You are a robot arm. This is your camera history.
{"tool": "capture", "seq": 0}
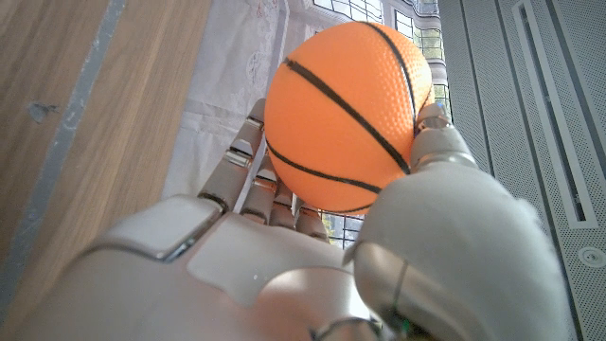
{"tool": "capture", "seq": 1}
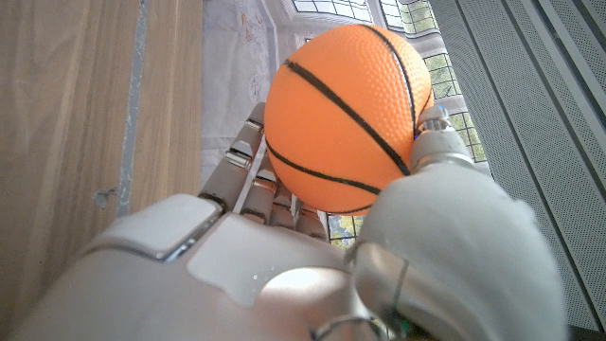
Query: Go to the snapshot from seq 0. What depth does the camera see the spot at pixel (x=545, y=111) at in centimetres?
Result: Estimated at 115.0 cm.
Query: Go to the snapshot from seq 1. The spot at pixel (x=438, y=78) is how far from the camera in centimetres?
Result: About 77.9 cm from the camera.
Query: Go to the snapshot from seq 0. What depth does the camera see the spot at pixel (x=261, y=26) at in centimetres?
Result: 63.1 cm from the camera.
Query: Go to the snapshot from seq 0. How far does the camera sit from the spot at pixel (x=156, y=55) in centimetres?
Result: Approximately 35.3 cm.
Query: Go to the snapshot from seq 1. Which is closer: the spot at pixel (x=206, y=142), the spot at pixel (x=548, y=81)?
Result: The spot at pixel (x=206, y=142) is closer to the camera.
